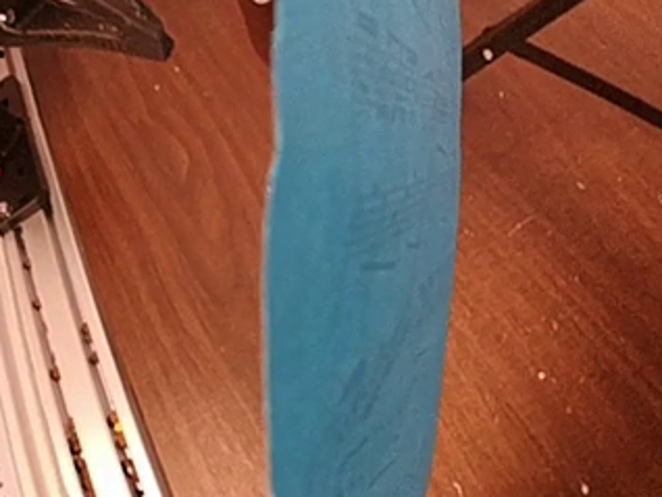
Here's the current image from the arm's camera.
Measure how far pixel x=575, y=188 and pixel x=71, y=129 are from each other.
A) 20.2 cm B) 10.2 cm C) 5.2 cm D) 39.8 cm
D
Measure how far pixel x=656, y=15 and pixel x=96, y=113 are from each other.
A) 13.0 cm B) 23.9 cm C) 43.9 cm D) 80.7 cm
C
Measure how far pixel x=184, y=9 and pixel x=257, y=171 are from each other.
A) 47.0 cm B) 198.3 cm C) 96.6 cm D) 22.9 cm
D
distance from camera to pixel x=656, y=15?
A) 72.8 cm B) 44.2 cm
B
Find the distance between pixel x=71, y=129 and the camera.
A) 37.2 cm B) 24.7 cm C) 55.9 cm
C
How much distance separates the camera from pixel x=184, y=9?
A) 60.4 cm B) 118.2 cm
A
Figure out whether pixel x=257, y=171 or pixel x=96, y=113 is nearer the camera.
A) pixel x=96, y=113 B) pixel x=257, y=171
B
